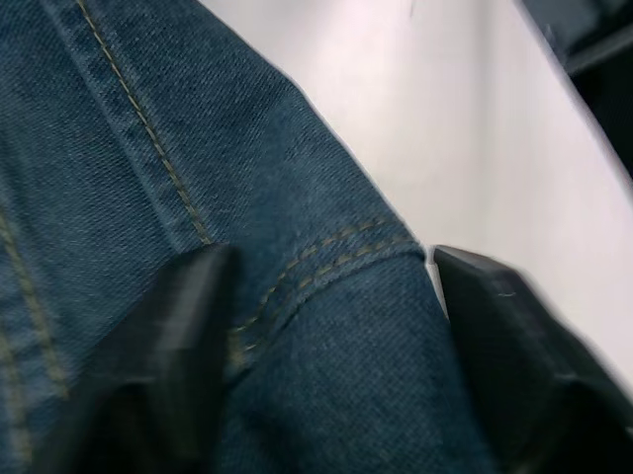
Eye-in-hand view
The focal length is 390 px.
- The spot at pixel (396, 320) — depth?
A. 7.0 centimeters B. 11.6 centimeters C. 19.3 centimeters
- A. 7.0 centimeters
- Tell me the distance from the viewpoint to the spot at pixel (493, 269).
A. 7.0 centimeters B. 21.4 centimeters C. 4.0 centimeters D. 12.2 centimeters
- A. 7.0 centimeters
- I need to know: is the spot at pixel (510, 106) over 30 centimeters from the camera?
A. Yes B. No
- B. No
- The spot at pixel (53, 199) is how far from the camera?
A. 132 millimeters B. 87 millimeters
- B. 87 millimeters
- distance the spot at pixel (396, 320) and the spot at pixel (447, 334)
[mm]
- 11 millimeters.
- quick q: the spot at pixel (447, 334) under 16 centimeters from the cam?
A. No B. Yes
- B. Yes
